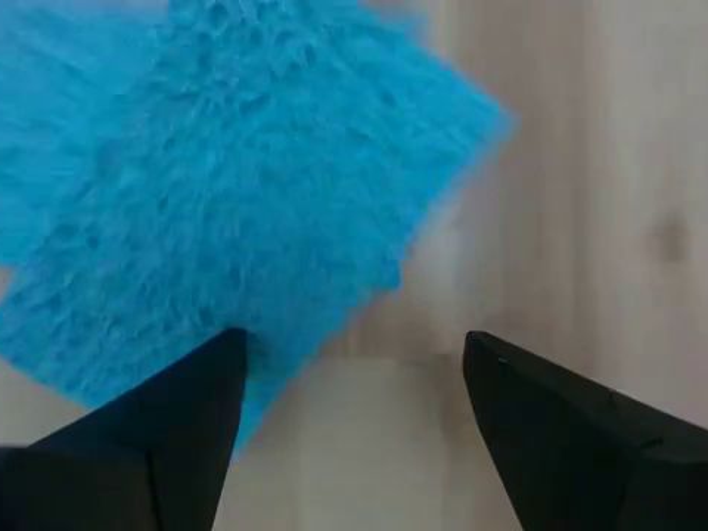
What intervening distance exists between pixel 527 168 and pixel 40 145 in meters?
0.129

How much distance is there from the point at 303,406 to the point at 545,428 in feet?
0.223

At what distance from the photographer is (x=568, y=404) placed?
0.240 feet

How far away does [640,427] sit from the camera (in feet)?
0.221

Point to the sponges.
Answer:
(258, 332)

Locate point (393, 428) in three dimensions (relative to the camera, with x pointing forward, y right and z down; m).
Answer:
(0.131, 0.010, 0.044)

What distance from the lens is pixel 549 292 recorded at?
136 mm

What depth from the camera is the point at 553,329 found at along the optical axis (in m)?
0.136

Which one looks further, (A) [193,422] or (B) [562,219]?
(B) [562,219]

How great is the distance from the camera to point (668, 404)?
138 millimetres

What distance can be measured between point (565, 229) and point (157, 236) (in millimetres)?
108

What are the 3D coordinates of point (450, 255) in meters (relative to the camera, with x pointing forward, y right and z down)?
(0.134, 0.026, -0.003)

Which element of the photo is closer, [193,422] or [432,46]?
[193,422]

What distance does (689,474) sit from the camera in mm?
54

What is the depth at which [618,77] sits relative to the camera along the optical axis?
0.139m

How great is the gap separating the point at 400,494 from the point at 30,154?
13.2cm

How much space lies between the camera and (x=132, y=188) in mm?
113
